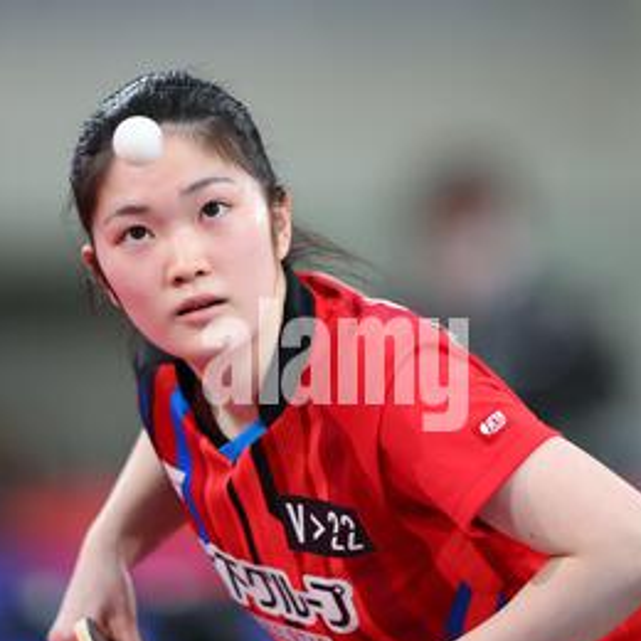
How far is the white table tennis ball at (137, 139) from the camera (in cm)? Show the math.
Edge pixels: (111, 140), (164, 140)
Actual size: about 4.3 cm
Size in the image = 164 - 111 = 53 px
Focal length: about 4350 px
Depth = focal length * actual size / size in the image = 4350 * 4.3 / 53 = 352.9 cm
